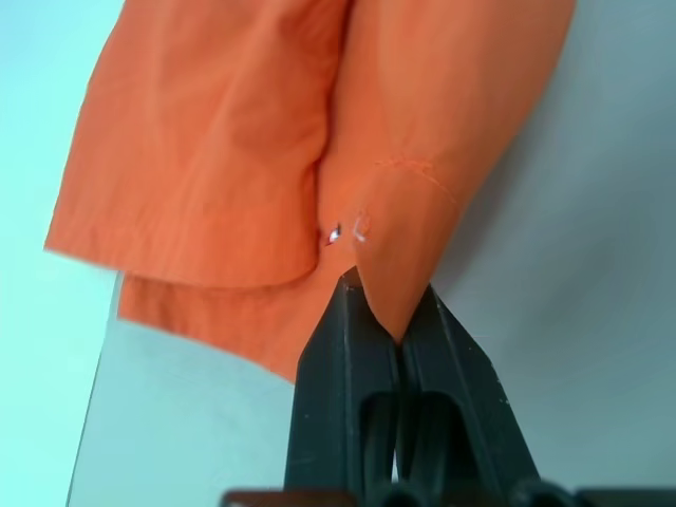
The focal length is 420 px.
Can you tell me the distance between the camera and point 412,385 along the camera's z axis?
0.064 meters

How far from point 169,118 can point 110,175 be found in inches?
1.84

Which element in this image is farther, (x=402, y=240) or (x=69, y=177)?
(x=69, y=177)

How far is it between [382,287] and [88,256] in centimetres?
19.6

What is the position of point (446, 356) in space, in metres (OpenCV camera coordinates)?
(0.017, 0.016, 0.065)

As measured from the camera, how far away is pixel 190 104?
0.189 metres

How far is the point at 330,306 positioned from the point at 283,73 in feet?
0.393

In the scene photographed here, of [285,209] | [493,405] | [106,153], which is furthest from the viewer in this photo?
[106,153]

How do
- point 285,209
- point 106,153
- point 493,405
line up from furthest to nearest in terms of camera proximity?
point 106,153 > point 285,209 > point 493,405

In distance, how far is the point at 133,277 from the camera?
201mm

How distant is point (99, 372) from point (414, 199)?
0.899ft

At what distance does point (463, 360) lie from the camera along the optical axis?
0.065 metres

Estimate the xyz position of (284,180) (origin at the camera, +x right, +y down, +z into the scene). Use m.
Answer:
(-0.019, -0.028, 0.157)

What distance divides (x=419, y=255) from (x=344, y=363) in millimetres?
21

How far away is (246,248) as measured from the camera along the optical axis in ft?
0.509

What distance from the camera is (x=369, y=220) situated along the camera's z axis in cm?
6.6

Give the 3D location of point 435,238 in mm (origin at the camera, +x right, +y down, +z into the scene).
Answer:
(16, -3, 66)

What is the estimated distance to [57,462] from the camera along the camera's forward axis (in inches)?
10.39

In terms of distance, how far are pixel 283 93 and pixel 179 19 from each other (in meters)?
0.082

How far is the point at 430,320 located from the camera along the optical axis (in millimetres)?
68

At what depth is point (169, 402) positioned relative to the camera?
23.1cm

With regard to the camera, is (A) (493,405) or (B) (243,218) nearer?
(A) (493,405)

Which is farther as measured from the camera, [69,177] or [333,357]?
[69,177]
